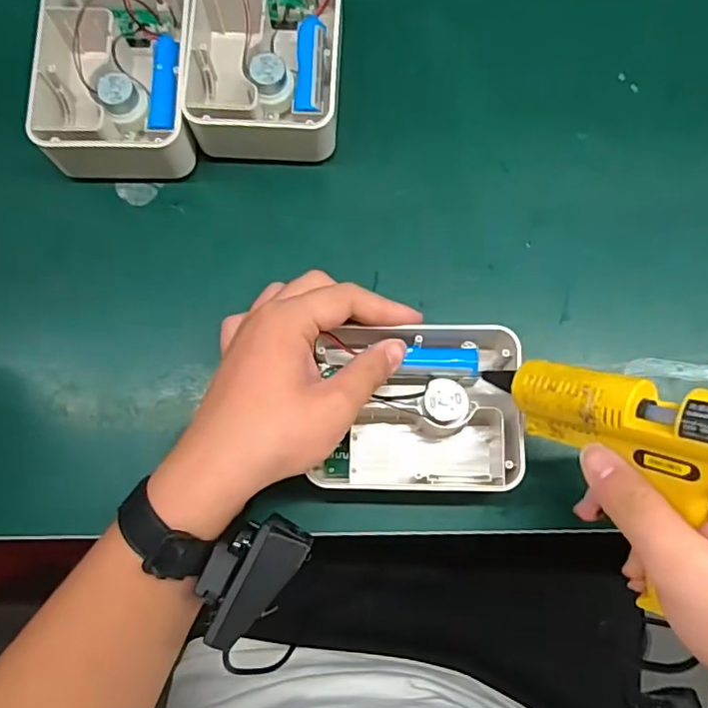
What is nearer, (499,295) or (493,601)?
(499,295)

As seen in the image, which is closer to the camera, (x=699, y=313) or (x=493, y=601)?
(x=699, y=313)

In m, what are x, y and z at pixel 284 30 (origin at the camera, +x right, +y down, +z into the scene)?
(-0.050, -0.230, 0.425)

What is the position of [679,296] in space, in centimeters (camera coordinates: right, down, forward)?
(22.4, -3.9, 38.9)

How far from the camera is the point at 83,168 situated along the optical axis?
1.298ft

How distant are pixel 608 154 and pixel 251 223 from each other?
258 millimetres

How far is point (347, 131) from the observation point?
414 mm

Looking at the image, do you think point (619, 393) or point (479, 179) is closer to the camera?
point (619, 393)

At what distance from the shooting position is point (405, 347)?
1.132 feet

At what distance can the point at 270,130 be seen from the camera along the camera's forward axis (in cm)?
38.3

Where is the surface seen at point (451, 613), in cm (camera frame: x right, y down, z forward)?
(10.3, 27.4, 57.2)

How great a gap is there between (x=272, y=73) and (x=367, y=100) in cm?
7.2

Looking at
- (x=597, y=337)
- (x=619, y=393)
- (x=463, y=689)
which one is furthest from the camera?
(x=463, y=689)

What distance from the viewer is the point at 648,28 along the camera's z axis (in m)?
0.426

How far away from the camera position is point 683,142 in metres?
0.409

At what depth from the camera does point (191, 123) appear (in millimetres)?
383

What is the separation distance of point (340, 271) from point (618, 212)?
7.87 inches

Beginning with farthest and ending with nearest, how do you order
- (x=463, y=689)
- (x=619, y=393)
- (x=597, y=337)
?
(x=463, y=689) > (x=597, y=337) > (x=619, y=393)

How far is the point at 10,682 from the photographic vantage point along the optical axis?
0.955 feet

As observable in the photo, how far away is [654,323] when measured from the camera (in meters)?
0.383

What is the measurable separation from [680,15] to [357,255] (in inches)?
11.65

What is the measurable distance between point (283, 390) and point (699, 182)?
1.087 feet

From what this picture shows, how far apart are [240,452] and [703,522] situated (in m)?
0.217
